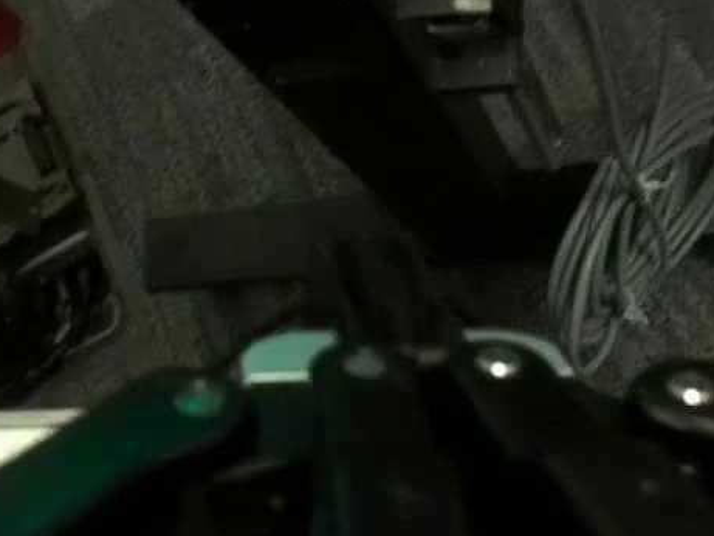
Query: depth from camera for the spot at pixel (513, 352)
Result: 128 mm from the camera.
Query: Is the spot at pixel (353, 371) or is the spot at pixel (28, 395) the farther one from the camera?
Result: Looks like the spot at pixel (28, 395).
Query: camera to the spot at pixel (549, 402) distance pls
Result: It's roughly 115 mm from the lens.
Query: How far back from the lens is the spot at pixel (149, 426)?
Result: Approximately 109 mm.
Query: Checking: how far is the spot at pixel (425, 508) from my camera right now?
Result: The spot at pixel (425, 508) sits about 91 mm away.
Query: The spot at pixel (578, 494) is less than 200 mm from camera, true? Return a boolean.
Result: True
